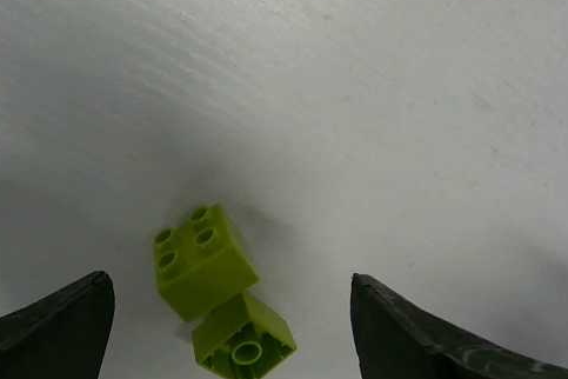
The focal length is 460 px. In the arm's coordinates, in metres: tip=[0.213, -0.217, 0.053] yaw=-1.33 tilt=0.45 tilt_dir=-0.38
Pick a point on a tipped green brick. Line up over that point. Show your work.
Tipped green brick: at (244, 343)
Spot straight below the gripper: (221, 263)
Gap right in the image ≈ 0.011 m
Gap up in the image ≈ -0.048 m
Image right, in the arm's axes = (cos(yaw), sin(yaw)) = (cos(-1.33), sin(-1.33)) = (0.238, -0.971)
Image up, in the arm's axes = (-sin(yaw), cos(yaw)) = (0.971, 0.238)
Move = gap right * image right + gap up * image up = 0.011 * (0.238, -0.971) + (-0.048) * (0.971, 0.238) = (-0.044, -0.022) m
New position = tip + move = (0.213, -0.217) + (-0.044, -0.022) = (0.169, -0.239) m
Length of the move = sqrt((-0.044)^2 + (-0.022)^2) = 0.049 m
Already lined up (within 0.02 m)? 0.049 >= 0.02, so no
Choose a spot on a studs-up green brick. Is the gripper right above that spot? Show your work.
Studs-up green brick: at (206, 260)
Spot straight below the gripper: (221, 263)
Gap right in the image ≈ -0.005 m
Gap up in the image ≈ 0.002 m
Image right, in the arm's axes = (cos(yaw), sin(yaw)) = (cos(-1.33), sin(-1.33)) = (0.238, -0.971)
Image up, in the arm's axes = (-sin(yaw), cos(yaw)) = (0.971, 0.238)
Move = gap right * image right + gap up * image up = -0.005 * (0.238, -0.971) + 0.002 * (0.971, 0.238) = (0.001, 0.005) m
New position = tip + move = (0.213, -0.217) + (0.001, 0.005) = (0.214, -0.212) m
Length of the move = sqrt(0.001^2 + 0.005^2) = 0.005 m
Lined up (within 0.02 m)? 0.005 < 0.02, so yes
